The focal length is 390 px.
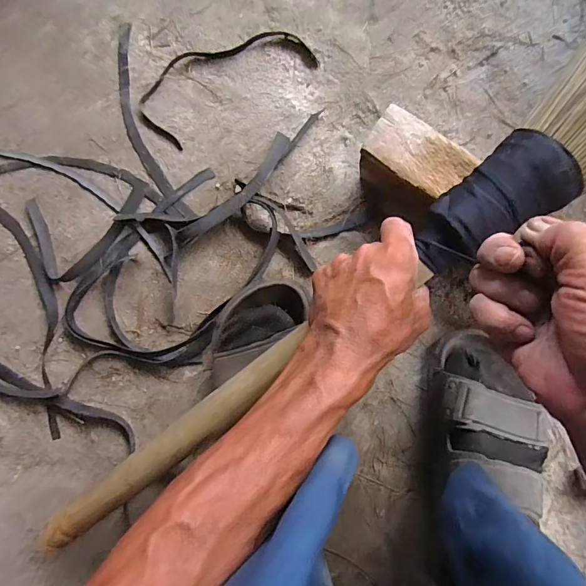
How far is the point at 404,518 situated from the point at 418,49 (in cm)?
53.6

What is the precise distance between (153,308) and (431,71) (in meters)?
0.42

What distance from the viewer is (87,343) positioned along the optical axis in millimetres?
491

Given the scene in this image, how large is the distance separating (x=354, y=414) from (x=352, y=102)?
1.181 ft

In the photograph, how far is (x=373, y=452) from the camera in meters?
0.45

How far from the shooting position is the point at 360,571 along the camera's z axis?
455 millimetres

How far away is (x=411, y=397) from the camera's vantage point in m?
0.45

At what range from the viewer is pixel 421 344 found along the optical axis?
44.9 cm

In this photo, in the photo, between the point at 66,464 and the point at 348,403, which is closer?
the point at 348,403

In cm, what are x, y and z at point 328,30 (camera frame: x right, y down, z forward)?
(4.1, -30.4, 45.7)

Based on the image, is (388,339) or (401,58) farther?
(401,58)

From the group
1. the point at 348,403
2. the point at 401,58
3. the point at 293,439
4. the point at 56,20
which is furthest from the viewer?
the point at 56,20

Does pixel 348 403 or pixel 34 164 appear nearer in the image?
pixel 348 403

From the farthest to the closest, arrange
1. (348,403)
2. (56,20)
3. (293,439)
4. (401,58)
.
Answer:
(56,20), (401,58), (348,403), (293,439)

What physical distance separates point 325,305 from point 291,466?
123 millimetres

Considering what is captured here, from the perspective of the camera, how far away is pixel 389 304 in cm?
29.5

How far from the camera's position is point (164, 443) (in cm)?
39.1

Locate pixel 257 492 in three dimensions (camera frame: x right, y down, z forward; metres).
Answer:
(-0.021, 0.118, 0.233)

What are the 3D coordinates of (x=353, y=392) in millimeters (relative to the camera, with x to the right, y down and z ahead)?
(42, 70, 276)

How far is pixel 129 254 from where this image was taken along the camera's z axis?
47.8 cm

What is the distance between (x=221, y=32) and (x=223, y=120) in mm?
107

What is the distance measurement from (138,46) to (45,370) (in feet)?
1.38

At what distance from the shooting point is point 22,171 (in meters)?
0.51
